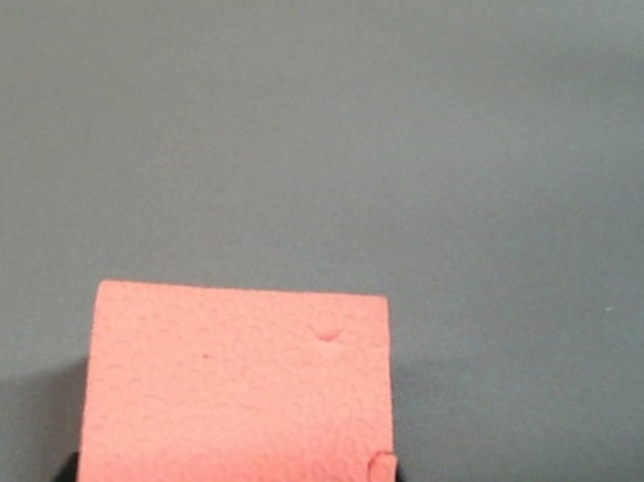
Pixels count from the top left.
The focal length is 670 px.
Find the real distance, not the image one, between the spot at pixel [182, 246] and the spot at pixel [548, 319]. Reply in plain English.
It comes to 121 mm.
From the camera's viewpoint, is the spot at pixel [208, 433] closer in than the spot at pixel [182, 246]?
Yes.
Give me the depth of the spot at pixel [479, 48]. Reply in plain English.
259 mm, roughly.
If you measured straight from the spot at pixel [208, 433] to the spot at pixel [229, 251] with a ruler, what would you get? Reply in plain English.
Roughly 84 mm in a straight line.
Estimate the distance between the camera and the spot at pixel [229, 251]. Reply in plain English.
Depth: 197 mm.
